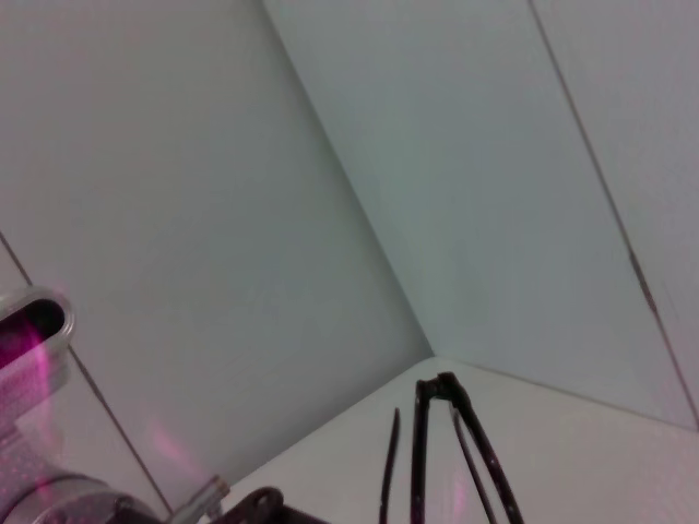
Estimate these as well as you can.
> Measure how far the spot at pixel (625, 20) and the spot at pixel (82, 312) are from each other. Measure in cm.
55.3
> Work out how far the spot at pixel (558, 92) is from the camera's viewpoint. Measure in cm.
43.8
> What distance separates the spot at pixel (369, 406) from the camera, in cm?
78.3
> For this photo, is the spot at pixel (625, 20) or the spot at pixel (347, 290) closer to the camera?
spot at pixel (625, 20)
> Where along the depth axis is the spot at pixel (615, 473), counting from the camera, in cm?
50.6
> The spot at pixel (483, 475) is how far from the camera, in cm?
57.5
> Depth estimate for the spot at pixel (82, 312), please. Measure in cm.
67.3
